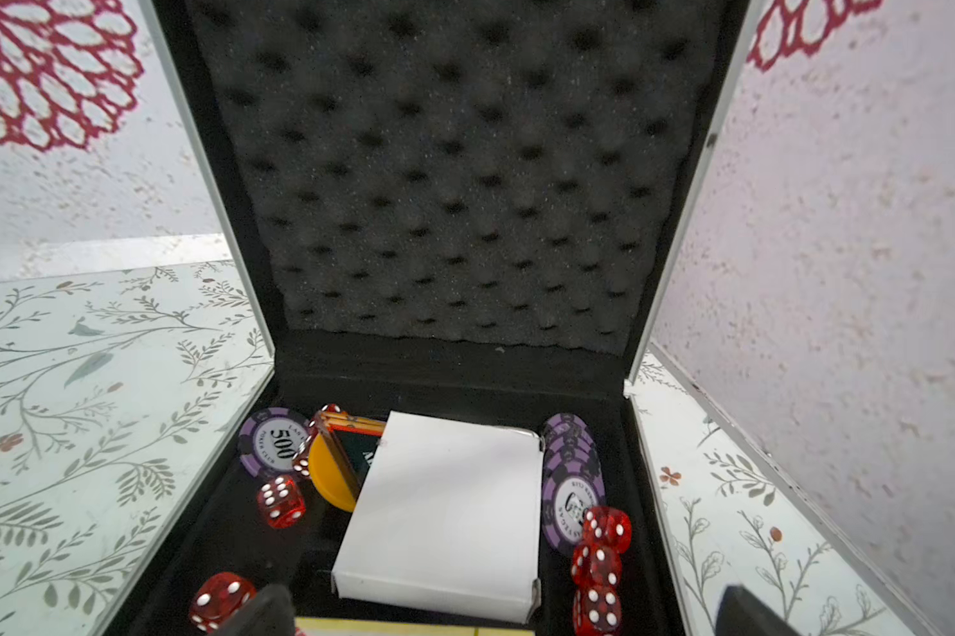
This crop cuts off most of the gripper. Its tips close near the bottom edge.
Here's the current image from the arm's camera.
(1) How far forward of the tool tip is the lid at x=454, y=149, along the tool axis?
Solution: Around 14.3 cm.
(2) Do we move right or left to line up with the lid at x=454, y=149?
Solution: Left.
